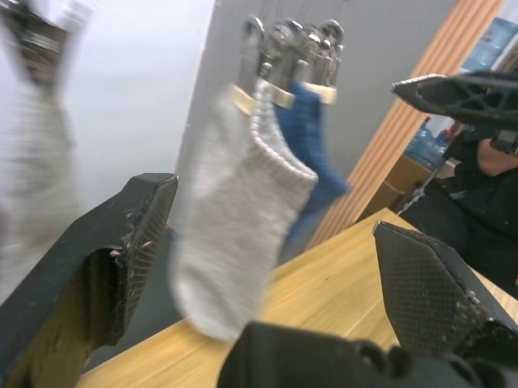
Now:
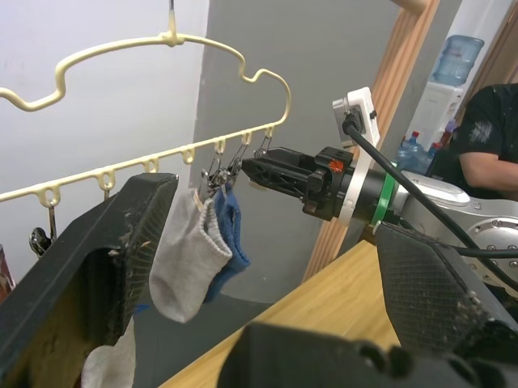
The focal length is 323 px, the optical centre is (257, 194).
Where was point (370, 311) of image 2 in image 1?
hidden
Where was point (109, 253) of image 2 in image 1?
on the gripper
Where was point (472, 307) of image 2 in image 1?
on the gripper
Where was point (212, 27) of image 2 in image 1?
out of view
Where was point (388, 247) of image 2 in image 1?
on the gripper
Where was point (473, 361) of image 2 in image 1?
on the gripper
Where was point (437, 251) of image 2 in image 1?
on the gripper
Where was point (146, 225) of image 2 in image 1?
on the gripper
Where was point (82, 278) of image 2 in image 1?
on the gripper
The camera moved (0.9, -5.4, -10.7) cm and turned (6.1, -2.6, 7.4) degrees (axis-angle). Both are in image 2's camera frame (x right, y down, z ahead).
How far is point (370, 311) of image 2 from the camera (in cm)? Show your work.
Same point in image 1: hidden, so can't triangulate
Depth by eye ≈ 45.9 cm
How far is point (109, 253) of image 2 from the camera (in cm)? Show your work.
Same point in image 1: it moves with the camera, so can't triangulate
Depth by eye ≈ 6.3 cm
